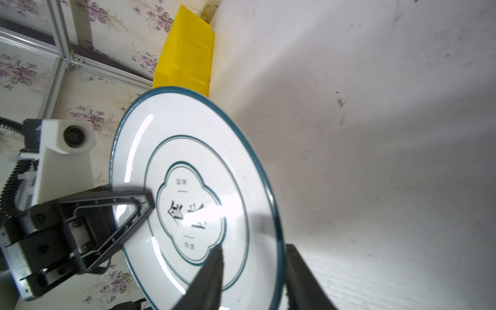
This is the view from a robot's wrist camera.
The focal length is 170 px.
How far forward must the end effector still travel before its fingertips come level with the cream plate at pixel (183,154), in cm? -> The fingertips would come level with the cream plate at pixel (183,154) after a forward move of 5.2 centimetres.
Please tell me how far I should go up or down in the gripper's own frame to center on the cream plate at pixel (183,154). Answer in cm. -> The up/down move of the end effector in its own frame that lines it up with the cream plate at pixel (183,154) is 3.0 centimetres up.
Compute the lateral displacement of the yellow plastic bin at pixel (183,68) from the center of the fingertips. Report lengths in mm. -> The left/right gap between the gripper fingers and the yellow plastic bin at pixel (183,68) measures 157 millimetres left.
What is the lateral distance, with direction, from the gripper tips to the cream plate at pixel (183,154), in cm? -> Compared with the fingertips, the cream plate at pixel (183,154) sits off to the side by 4.8 centimetres left.
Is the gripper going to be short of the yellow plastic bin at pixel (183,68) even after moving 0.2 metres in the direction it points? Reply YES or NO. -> YES
